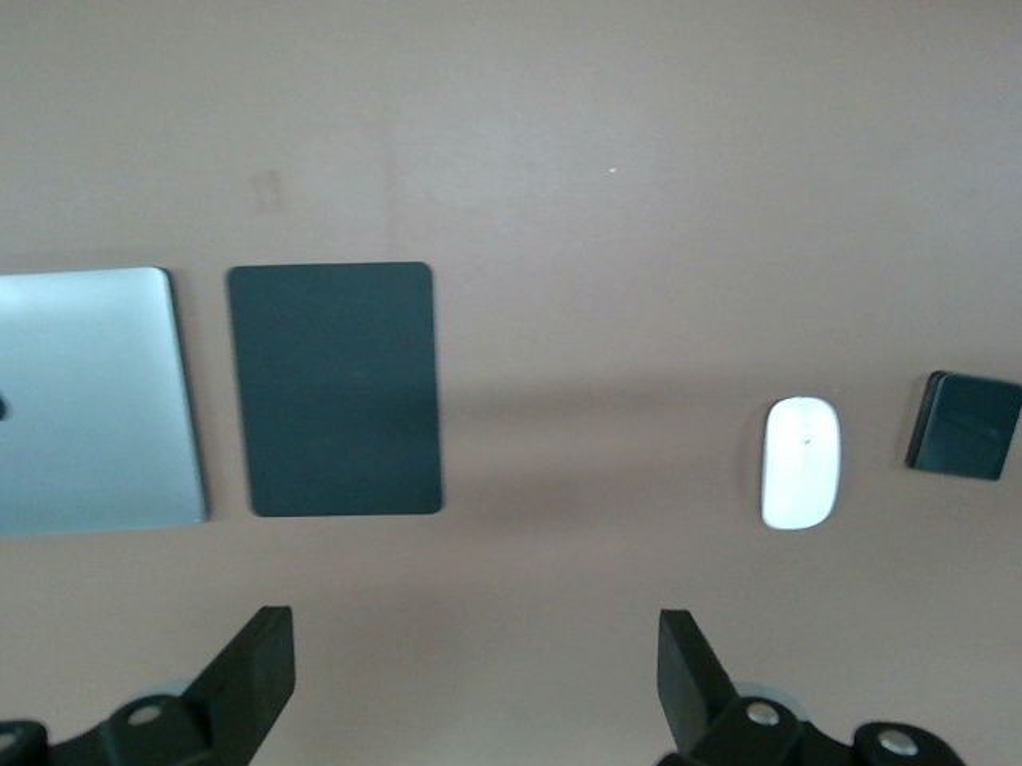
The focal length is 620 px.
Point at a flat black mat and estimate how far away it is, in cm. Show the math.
Location: (337, 390)
Endpoints: (329, 264), (341, 514)
Size in pixels = √((341 - 329)² + (514 - 264)²) = 250 px
Actual size ≈ 20.7 cm
Distance = focal length × actual size / size in pixels = 620 × 20.7 / 250 = 51.3 cm
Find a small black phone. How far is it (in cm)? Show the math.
Location: (965, 426)
Endpoints: (953, 474), (977, 378)
Size in pixels = √((977 - 953)² + (474 - 378)²) = 99 px
Actual size ≈ 8.1 cm
Distance = focal length × actual size / size in pixels = 620 × 8.1 / 99 = 50.7 cm
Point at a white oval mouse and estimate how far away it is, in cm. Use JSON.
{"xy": [799, 463], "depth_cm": 49.8}
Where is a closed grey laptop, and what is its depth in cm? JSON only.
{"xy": [98, 399], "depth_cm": 49.1}
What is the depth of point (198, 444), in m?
0.509
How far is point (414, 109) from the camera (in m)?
0.463
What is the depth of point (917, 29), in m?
0.457
